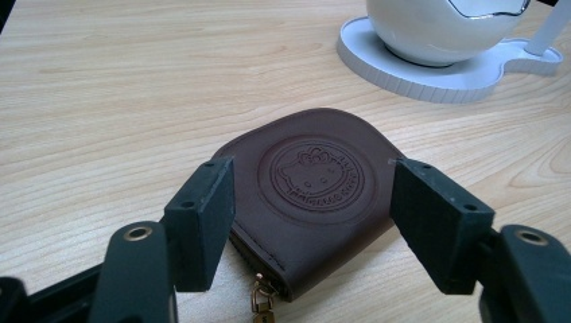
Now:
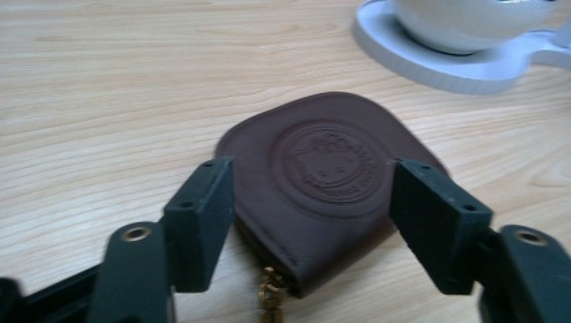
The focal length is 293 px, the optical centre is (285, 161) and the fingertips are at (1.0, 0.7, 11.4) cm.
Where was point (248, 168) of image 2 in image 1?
[239, 182]
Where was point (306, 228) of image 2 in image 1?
[292, 235]
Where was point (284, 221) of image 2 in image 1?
[272, 230]
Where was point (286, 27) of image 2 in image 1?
[274, 48]
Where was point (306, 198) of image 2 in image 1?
[292, 208]
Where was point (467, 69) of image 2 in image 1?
[447, 79]
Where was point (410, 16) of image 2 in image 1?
[389, 33]
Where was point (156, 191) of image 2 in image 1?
[155, 208]
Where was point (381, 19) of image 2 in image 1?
[363, 37]
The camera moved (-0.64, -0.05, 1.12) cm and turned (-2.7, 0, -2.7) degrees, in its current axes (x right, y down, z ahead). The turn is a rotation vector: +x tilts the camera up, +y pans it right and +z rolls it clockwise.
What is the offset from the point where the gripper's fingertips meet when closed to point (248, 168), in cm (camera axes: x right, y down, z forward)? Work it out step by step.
Match in image 1: (239, 182)
Lens distortion: small, but there's too little parallax to triangulate reliably
Depth ≈ 13.4 cm
Right of the camera = (x - centre x) * depth / focal length = (248 - 285) * 13.4 / 293 = -1.7 cm
Down from the camera = (y - centre y) * depth / focal length = (168 - 161) * 13.4 / 293 = 0.3 cm
Offset = (right, down, depth) - fingertips = (-1.7, 0.3, 13.4) - (1.0, 0.7, 11.4) = (-2.7, -0.4, 2.0) cm
If I closed now, would that point be between the fingertips? no
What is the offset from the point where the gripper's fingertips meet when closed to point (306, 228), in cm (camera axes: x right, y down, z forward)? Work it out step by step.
Match in image 1: (292, 235)
Lens distortion: small
Corrected for the turn = (292, 235) rotated by (2.7, 0, 2.7) degrees = (289, 221)
Disparity in x = 289 - 306 = -17 px
Pixels from centre = 289 - 285 = 4 px
Depth = (focal length * move right - pixels from centre * move ahead) / disparity = (293 * (-0.64) - 4 * 1.12) / (-17) = (-187.52 - 4.48) / (-17) = -192 / (-17) = 11.3 cm
Right of the camera = (x - centre x) * depth / focal length = (306 - 285) * 11.3 / 293 = 0.8 cm
Down from the camera = (y - centre y) * depth / focal length = (228 - 161) * 11.3 / 293 = 2.6 cm
Offset = (right, down, depth) - fingertips = (0.8, 2.6, 11.3) - (1.0, 0.7, 11.4) = (-0.2, 1.9, -0.1) cm
If I closed now, would that point be between the fingertips? maybe
